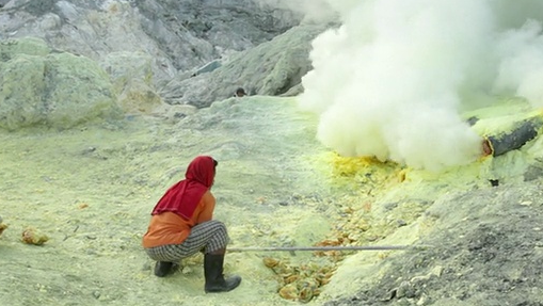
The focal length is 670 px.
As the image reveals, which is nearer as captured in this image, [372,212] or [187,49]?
[372,212]

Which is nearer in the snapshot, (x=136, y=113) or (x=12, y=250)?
(x=12, y=250)

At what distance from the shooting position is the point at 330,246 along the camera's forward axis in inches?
170

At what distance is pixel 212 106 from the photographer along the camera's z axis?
8793 mm

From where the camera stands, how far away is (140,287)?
3722 mm

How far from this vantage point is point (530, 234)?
131 inches

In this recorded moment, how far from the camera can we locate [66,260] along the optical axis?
3.95 metres

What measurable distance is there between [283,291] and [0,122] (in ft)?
17.8

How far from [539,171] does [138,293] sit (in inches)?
133

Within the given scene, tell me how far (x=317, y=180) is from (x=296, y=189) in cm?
33

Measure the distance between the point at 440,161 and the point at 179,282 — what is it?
271 centimetres

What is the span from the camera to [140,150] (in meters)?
7.45

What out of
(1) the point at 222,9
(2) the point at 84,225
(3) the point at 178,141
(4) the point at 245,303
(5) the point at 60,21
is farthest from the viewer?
(1) the point at 222,9

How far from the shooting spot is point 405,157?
594 centimetres

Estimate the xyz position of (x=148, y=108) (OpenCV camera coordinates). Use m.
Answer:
(-1.73, -0.63, 9.50)

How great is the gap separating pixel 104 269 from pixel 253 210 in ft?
5.24

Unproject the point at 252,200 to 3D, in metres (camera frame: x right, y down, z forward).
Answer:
(-0.16, 0.39, 5.48)

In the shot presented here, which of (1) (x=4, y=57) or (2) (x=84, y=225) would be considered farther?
(1) (x=4, y=57)

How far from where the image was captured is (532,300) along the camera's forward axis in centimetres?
276

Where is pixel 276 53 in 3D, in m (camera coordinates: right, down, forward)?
(0.11, -2.06, 13.86)

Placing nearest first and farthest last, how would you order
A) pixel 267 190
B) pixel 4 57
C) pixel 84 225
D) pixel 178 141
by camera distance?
1. pixel 84 225
2. pixel 267 190
3. pixel 178 141
4. pixel 4 57

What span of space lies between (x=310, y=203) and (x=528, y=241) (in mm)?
2558

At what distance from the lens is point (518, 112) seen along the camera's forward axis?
585 cm
